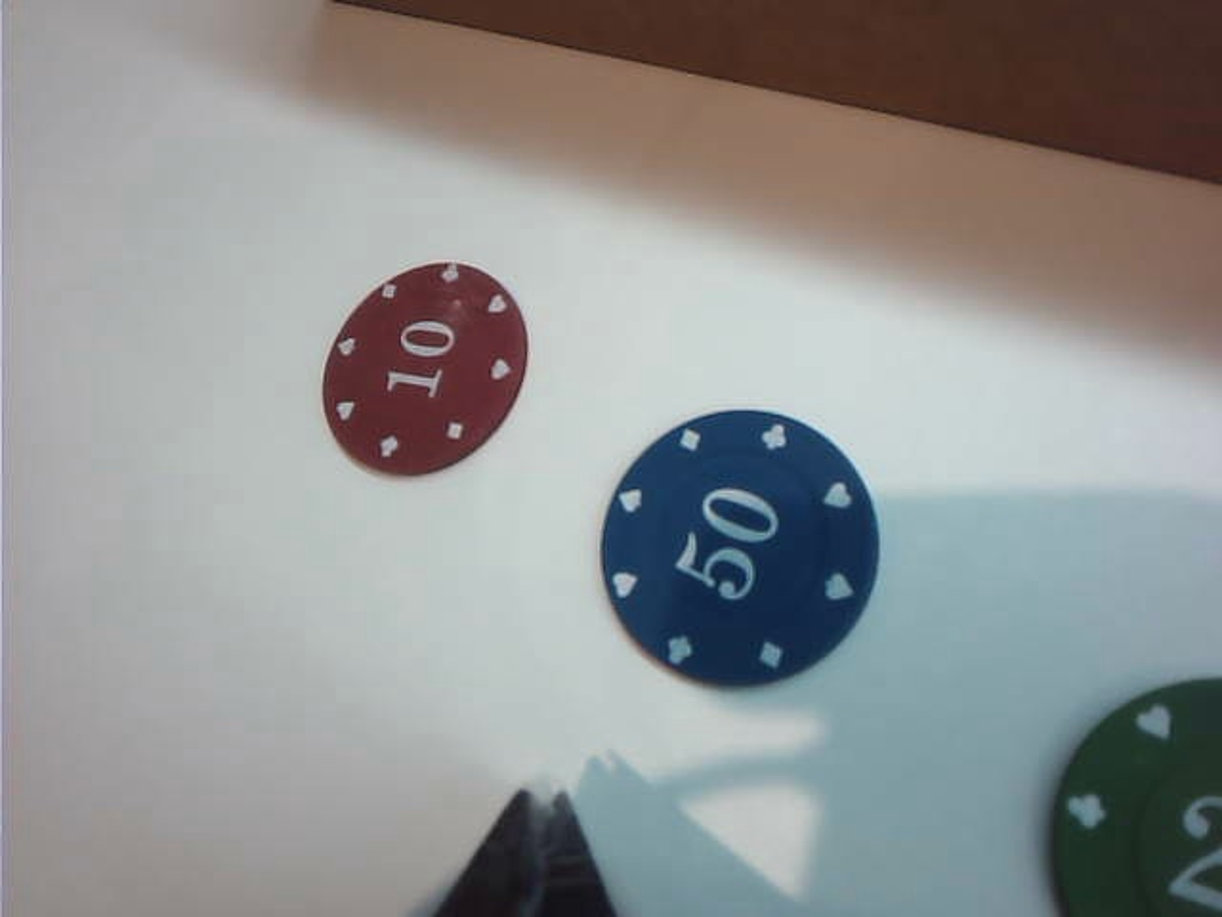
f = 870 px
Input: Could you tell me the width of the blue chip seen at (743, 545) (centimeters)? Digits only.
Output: 3.9
